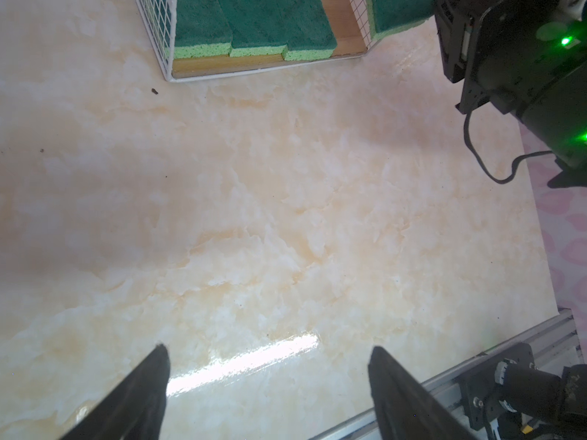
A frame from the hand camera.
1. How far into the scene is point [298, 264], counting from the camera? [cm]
29.1
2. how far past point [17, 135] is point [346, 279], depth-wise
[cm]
14.4
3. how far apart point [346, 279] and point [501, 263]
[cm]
36.3
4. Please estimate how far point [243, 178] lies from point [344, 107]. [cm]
18.8
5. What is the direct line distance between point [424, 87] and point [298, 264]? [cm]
38.9
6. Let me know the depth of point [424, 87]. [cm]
46.0
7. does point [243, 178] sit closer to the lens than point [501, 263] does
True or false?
True
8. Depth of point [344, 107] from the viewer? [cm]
35.8
